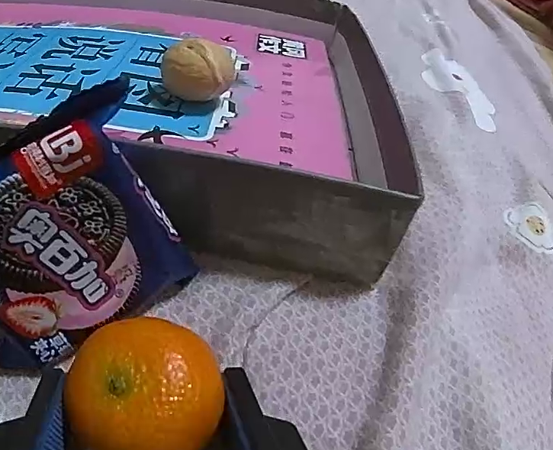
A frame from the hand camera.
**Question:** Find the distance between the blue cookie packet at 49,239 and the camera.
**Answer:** About 10.3 centimeters.

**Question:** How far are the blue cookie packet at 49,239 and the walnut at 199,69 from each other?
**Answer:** Just about 11.7 centimeters.

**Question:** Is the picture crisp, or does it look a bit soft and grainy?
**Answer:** A bit soft and grainy

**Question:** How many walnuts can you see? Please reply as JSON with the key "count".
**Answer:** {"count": 1}

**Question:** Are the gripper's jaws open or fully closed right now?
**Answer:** Open, around an orange fruit

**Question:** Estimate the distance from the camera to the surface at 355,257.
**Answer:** Its depth is about 15.4 centimeters.

